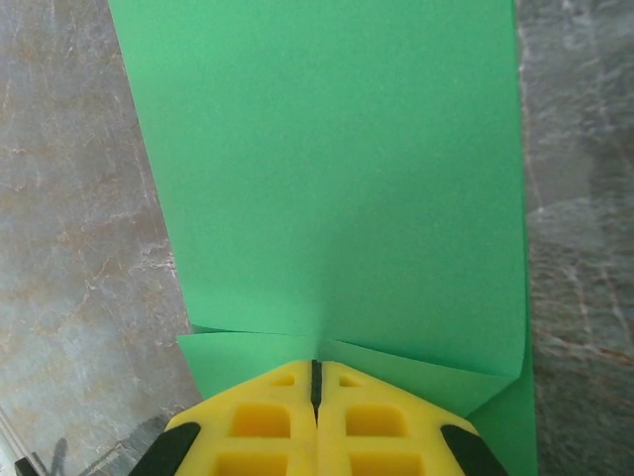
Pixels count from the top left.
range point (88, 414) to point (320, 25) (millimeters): 263
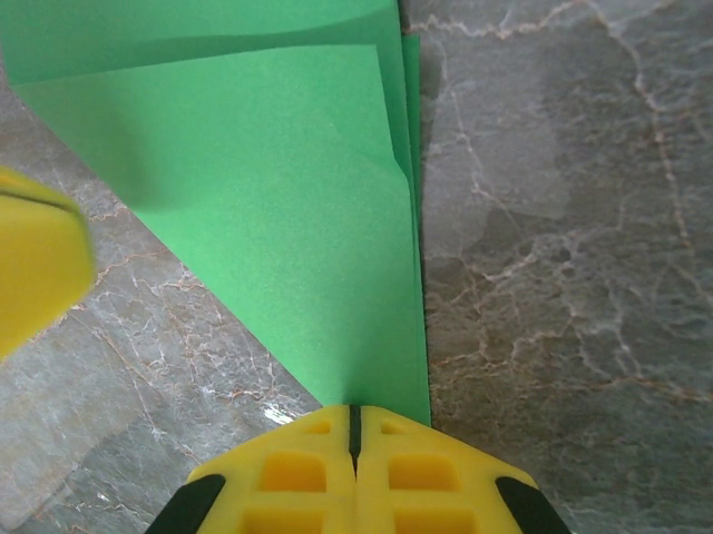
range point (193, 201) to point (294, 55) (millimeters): 40
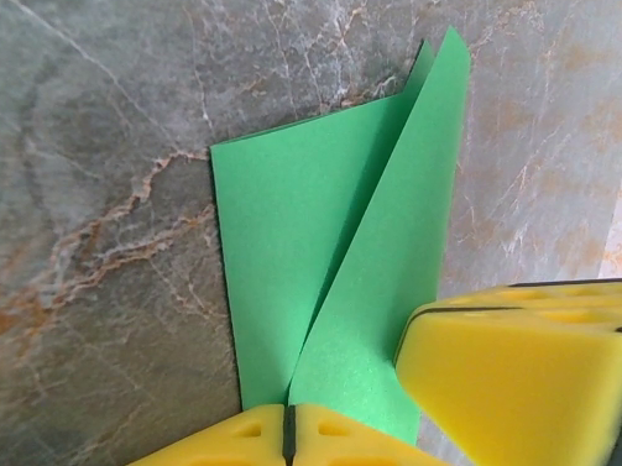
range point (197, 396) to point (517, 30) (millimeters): 150
